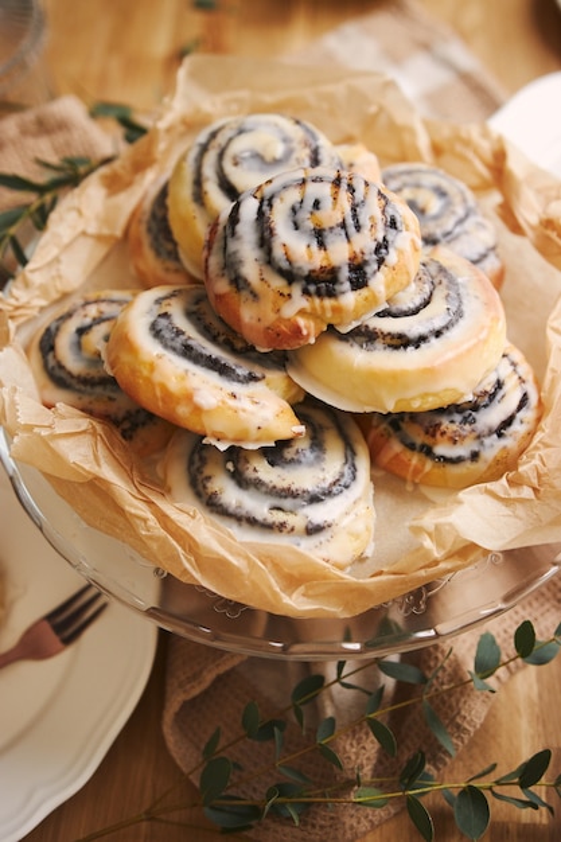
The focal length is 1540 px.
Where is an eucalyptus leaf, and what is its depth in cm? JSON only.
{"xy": [437, 728], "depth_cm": 72.9}
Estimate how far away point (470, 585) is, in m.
0.717
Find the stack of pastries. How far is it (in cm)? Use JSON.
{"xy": [300, 335], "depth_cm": 70.1}
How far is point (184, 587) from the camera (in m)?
0.717
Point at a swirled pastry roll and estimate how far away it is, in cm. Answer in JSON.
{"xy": [412, 345], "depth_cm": 71.5}
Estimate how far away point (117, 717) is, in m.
0.760
